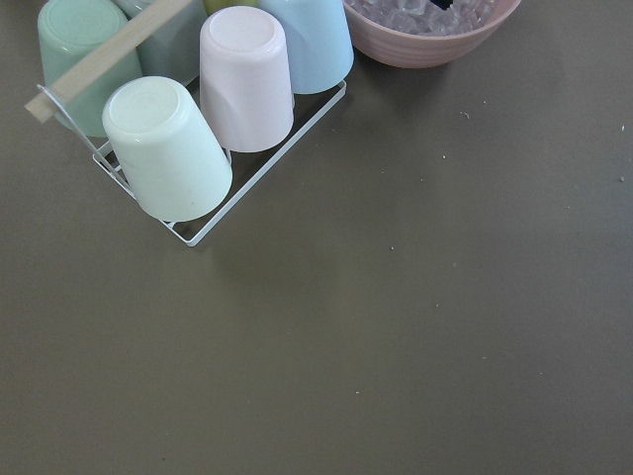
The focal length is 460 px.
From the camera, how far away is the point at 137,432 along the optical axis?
0.38 metres

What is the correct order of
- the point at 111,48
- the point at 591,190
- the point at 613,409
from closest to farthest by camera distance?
1. the point at 111,48
2. the point at 613,409
3. the point at 591,190

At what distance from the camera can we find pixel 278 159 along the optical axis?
1.485 ft

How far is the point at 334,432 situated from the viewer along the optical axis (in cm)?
38.3

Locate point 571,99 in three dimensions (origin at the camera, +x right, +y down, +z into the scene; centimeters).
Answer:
(26.9, -14.9, 48.6)

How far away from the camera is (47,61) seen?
31.3 cm

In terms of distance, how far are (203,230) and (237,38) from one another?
0.18m

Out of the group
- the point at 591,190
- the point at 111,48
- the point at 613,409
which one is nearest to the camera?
the point at 111,48

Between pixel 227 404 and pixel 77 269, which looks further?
pixel 77 269

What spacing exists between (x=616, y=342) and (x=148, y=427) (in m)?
0.41

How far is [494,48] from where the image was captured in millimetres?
500

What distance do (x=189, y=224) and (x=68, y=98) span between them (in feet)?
0.56

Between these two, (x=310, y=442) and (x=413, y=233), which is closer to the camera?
(x=310, y=442)

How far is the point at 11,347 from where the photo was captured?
15.44 inches

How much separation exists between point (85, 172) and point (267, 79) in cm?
22.9

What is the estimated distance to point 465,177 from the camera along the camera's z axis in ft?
1.49

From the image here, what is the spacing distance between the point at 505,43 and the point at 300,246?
1.062 ft

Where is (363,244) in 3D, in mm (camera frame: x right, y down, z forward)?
(44, 4, 431)

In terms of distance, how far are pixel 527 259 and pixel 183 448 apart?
1.140 ft

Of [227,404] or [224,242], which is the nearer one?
[227,404]

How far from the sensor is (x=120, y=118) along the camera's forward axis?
284 mm

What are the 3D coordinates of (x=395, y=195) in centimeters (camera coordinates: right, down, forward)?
(7.6, -4.3, 44.7)

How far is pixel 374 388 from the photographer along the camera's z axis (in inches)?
15.53
